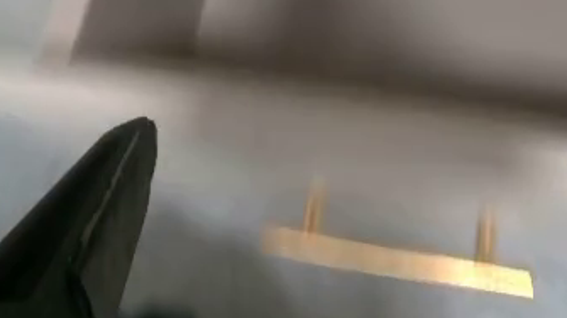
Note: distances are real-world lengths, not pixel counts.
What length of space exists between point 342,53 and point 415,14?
61 mm

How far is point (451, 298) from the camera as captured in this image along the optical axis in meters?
0.68

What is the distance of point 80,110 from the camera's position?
26.6 cm

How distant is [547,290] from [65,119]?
2.002 feet

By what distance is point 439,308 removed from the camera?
0.68 m

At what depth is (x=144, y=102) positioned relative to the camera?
260 mm

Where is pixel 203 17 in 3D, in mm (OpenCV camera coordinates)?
(-58, -106, 419)

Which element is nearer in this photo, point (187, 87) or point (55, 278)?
point (55, 278)

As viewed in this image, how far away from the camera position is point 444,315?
676mm

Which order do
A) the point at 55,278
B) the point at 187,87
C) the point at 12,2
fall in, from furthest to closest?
the point at 12,2, the point at 187,87, the point at 55,278

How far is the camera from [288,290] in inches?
27.97

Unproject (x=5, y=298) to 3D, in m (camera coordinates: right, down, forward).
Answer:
(-0.040, 0.020, 0.085)

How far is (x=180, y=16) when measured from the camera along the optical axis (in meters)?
0.38

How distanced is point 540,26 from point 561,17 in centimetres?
1.6

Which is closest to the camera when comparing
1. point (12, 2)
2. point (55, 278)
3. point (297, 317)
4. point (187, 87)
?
point (55, 278)

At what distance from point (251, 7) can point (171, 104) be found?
0.18 m

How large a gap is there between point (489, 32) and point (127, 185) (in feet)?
1.13

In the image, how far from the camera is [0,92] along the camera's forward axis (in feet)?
0.84

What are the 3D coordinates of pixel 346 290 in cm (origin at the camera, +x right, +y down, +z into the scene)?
(8.1, 16.6, 69.9)

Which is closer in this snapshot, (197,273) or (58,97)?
(58,97)

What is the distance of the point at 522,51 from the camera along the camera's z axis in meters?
0.38
